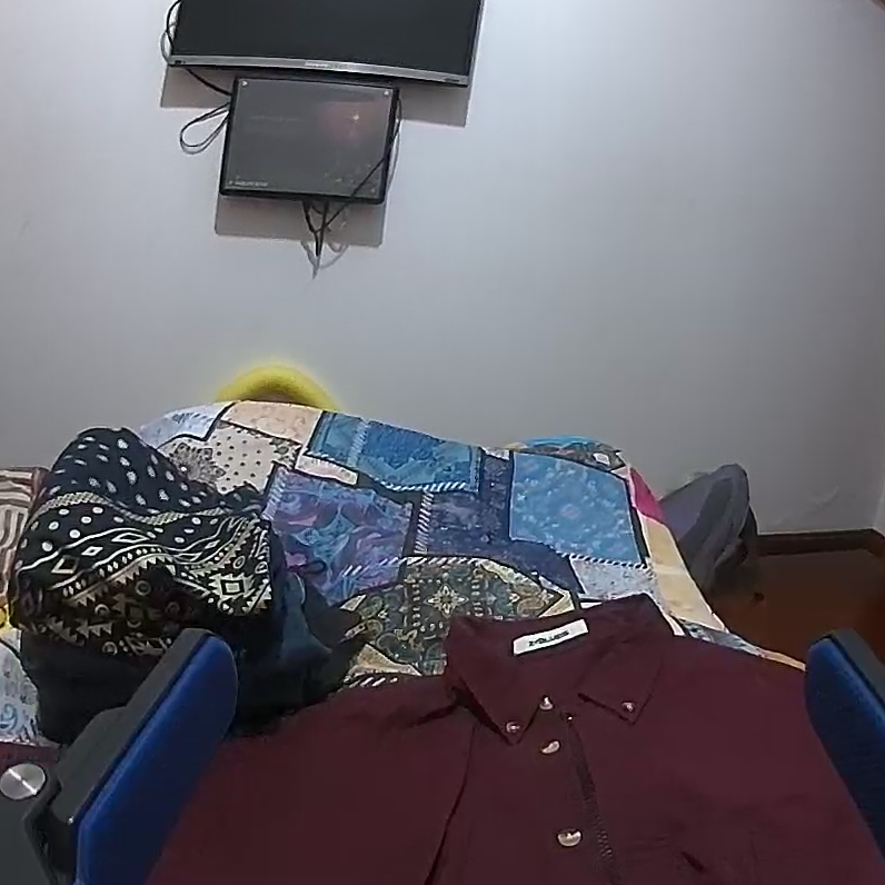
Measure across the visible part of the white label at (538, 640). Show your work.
Actual span ≈ 6.6 cm
Edges: (513, 648), (587, 626)
Apparent span = sqrt((587 - 513)^2 + (648 - 626)^2) = 77 px
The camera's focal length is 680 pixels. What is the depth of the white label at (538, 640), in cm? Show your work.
Depth = focal length * actual span / apparent span = 680 * 6.6 / 77 = 58.3 cm
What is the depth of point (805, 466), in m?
2.173
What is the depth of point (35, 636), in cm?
38.9
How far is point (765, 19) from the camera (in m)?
1.651
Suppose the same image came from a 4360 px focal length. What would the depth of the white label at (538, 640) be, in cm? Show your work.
Depth = focal length * actual span / apparent span = 4360 * 6.6 / 77 = 373.7 cm
